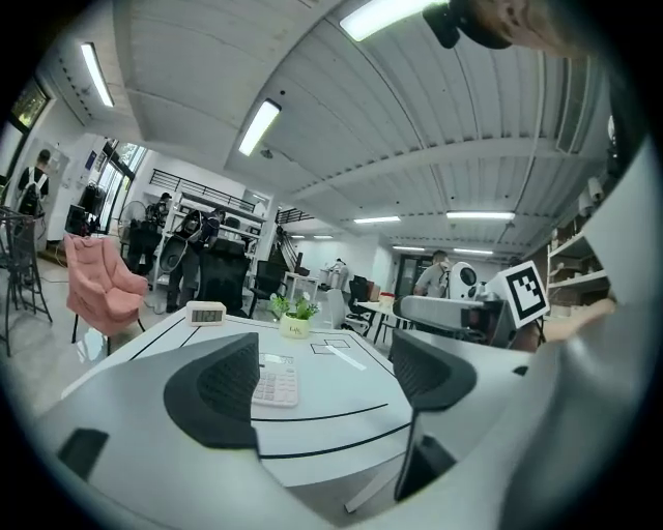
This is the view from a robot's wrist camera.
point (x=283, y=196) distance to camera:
3.81 metres
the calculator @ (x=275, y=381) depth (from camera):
0.29 metres
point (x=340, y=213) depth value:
4.60 metres
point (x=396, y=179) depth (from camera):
2.54 metres
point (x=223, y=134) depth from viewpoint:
1.80 metres
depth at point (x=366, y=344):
0.64 metres
